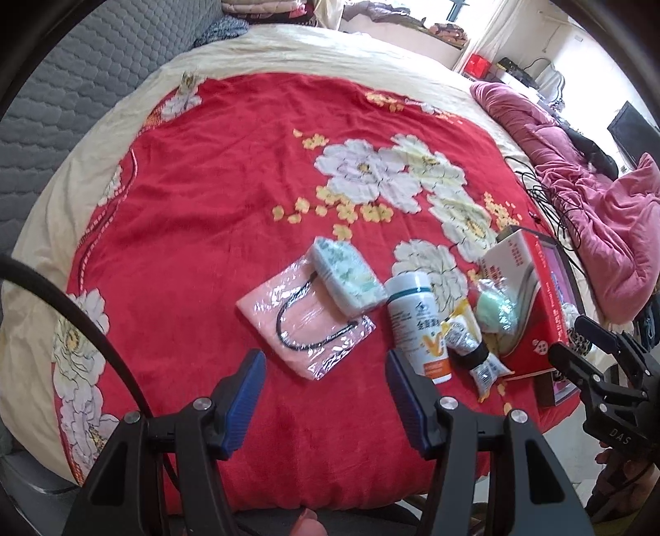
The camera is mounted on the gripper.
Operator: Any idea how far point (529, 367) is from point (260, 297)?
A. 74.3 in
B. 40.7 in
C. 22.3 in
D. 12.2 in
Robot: D
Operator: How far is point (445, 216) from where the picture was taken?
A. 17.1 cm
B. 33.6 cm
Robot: B
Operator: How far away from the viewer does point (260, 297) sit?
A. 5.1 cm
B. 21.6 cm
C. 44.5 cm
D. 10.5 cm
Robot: B
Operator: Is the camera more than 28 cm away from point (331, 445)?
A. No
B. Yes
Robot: A
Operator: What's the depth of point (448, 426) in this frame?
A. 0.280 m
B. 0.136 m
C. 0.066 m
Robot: C
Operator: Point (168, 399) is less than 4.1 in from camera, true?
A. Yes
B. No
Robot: B
